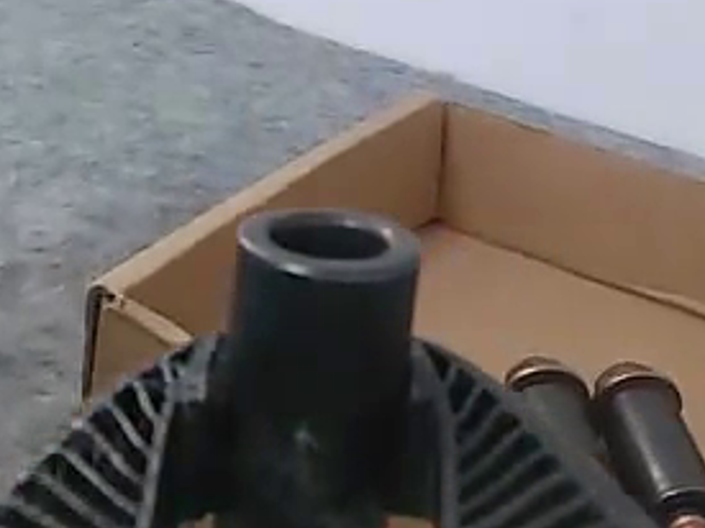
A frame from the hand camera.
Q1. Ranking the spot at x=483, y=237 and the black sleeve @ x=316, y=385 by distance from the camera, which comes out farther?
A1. spot at x=483, y=237

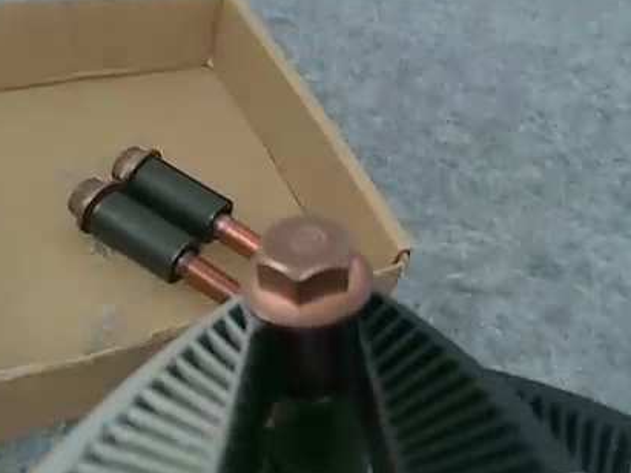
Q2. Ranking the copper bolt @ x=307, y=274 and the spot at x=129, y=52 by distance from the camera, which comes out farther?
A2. spot at x=129, y=52

